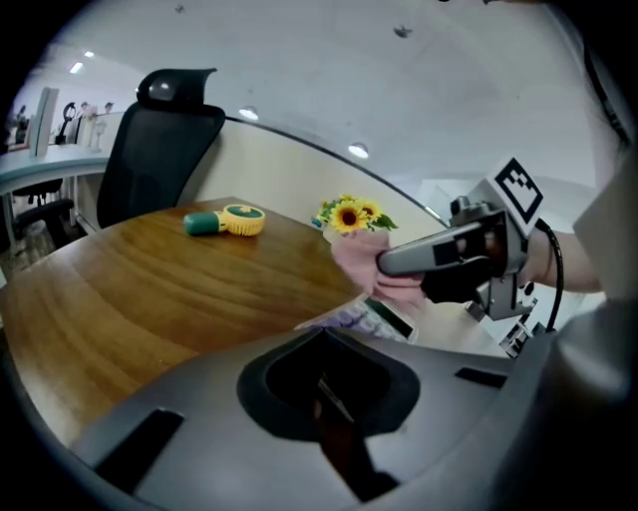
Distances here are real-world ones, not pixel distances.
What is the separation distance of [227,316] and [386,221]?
17.19 inches

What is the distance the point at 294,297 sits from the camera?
0.185 m

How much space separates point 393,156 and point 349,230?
0.986 meters

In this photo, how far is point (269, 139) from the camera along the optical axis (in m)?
0.428

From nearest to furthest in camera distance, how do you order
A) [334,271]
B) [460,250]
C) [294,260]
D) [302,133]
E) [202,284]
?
[460,250], [202,284], [294,260], [334,271], [302,133]

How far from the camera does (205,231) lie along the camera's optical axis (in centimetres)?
20.3

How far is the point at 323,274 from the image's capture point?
0.886ft

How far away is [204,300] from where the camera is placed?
0.398ft

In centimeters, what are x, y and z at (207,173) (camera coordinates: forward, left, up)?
(44.6, 43.2, 30.6)

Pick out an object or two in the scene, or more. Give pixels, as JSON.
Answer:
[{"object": "calculator", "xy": [360, 319]}]

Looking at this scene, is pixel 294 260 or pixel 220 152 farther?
pixel 220 152

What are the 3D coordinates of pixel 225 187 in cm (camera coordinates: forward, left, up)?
(47.4, 35.7, 24.8)

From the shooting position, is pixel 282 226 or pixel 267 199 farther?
pixel 267 199

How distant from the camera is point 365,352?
6.7 cm

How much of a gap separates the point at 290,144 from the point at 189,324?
0.556 metres

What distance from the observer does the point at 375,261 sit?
157 mm

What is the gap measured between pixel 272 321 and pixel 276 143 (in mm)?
548

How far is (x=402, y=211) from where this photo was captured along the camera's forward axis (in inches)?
21.70
